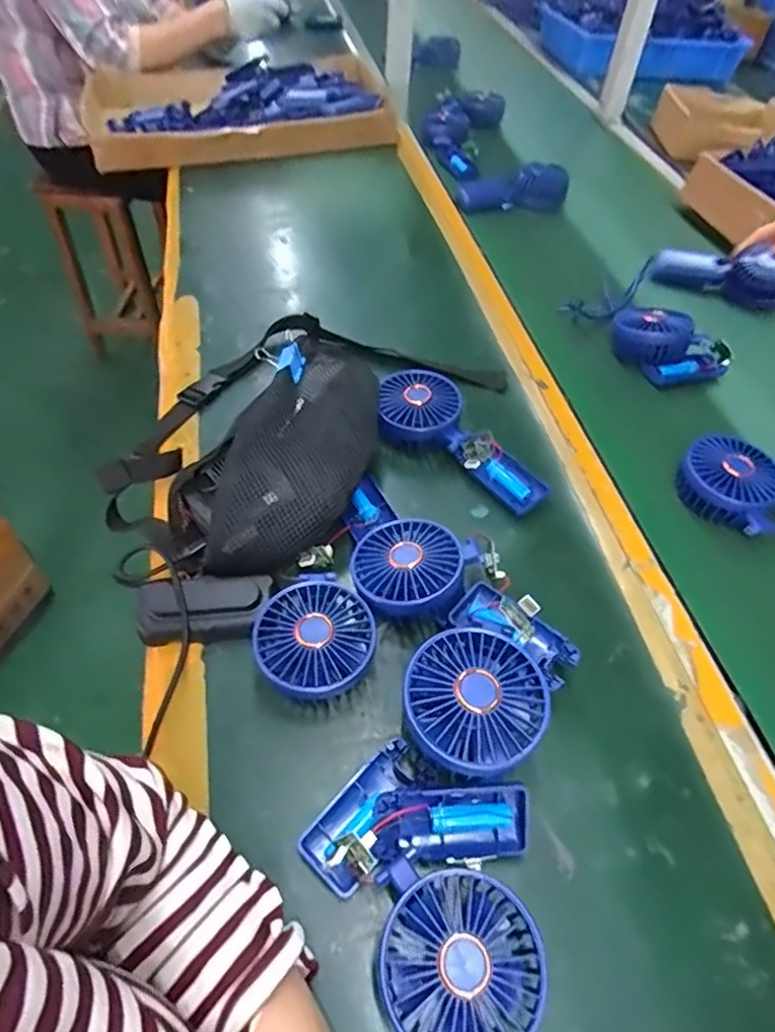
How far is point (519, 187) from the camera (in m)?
0.933
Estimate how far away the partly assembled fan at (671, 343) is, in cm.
69.8
